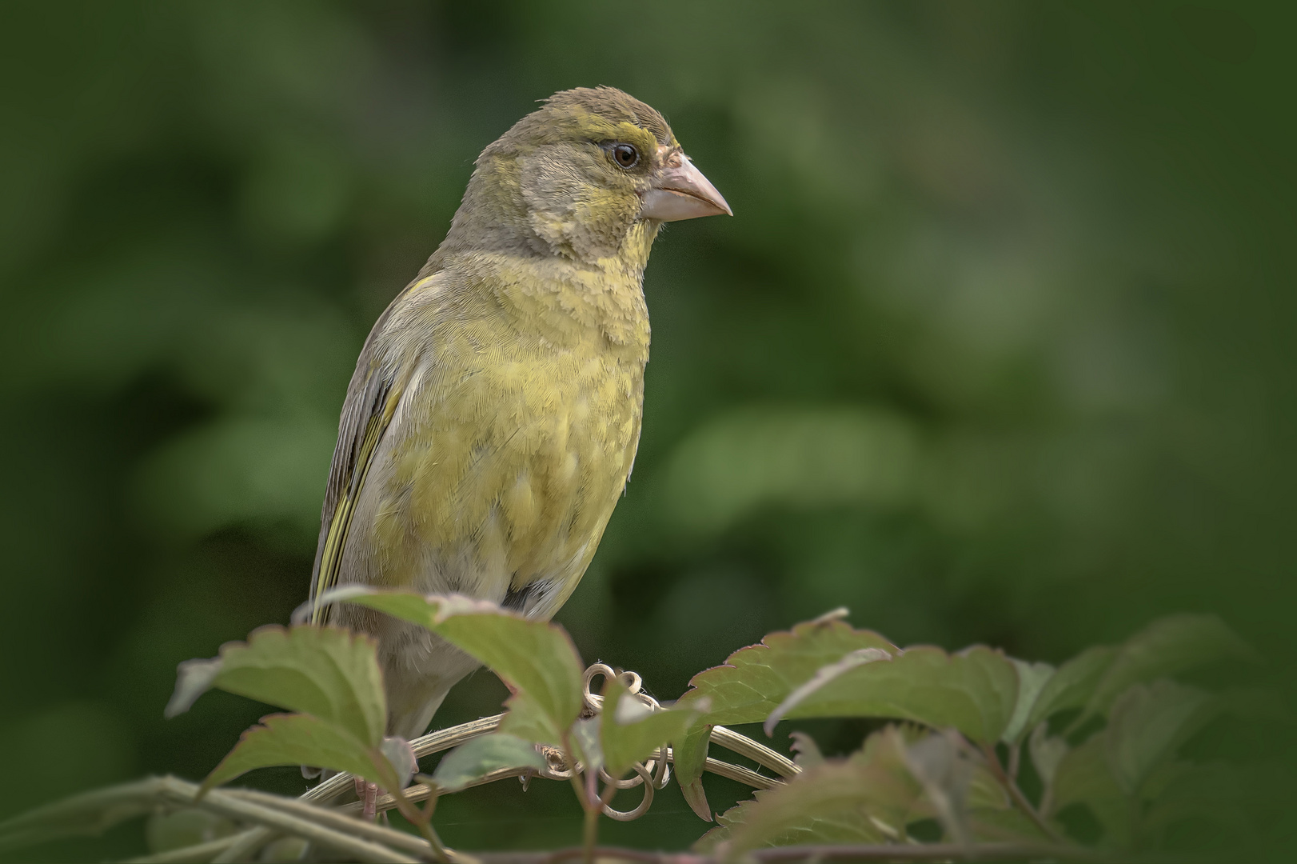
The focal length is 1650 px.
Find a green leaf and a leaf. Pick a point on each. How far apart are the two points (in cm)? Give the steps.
Green leaf: at (493, 644), depth ≈ 22.1 cm
Leaf: at (925, 690), depth ≈ 22.6 cm
Difference across the image ≈ 5.9 cm
Depth difference = 22.6 − 22.1 = 0.5 cm
Distance = √(difference across the image² + depth difference²) = √(5.9² + 0.5²) = 5.9 cm
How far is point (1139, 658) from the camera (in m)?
0.224
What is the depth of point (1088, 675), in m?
0.230
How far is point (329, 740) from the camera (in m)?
0.223
